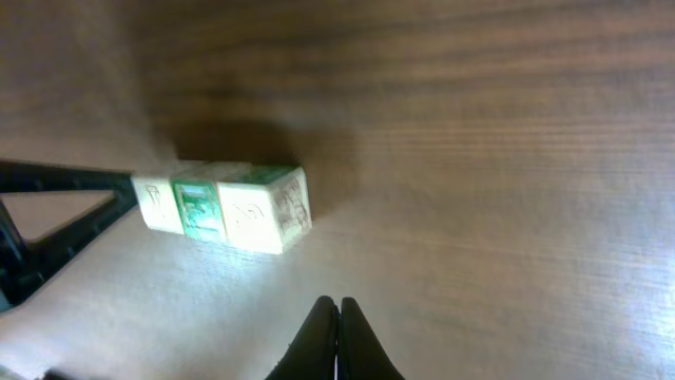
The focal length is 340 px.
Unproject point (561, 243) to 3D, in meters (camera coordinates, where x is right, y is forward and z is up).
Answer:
(0.085, 0.127, -0.020)

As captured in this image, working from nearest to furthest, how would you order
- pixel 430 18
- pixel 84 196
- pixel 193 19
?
pixel 430 18
pixel 193 19
pixel 84 196

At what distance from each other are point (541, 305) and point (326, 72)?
0.431 ft

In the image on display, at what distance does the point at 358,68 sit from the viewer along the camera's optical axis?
14.0cm

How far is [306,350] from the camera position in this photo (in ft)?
0.209

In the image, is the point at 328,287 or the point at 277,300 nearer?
the point at 328,287

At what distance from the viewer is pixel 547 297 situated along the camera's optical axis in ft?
0.446

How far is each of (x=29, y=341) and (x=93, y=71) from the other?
0.459 m

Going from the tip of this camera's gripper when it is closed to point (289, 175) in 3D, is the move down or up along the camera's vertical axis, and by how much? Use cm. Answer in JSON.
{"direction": "up", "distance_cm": 4.1}

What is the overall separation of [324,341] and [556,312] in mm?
116

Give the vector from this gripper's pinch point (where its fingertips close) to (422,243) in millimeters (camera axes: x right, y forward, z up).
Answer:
(39, 58, 11)

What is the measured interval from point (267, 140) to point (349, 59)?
0.059 m

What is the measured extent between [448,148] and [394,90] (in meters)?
0.031

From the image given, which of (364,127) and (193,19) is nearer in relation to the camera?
(364,127)

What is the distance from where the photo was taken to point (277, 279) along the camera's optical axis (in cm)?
20.2

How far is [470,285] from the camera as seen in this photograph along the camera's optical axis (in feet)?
0.489

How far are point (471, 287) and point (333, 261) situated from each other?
0.068 m

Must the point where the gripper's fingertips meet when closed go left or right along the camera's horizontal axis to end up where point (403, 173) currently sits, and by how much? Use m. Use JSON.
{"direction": "right", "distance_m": 0.029}

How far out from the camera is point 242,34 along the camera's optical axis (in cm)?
15.9

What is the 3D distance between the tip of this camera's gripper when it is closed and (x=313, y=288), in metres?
0.100

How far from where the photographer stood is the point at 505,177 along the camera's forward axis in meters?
0.128

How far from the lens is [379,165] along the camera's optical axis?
5.89 inches

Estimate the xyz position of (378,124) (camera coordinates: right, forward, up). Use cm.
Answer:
(1.8, 14.4, 2.7)

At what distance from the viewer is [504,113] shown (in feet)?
0.399

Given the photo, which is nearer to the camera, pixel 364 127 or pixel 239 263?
pixel 364 127

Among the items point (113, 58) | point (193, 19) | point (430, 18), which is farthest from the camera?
point (113, 58)

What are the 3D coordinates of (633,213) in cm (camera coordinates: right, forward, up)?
(10.1, 11.4, -0.8)
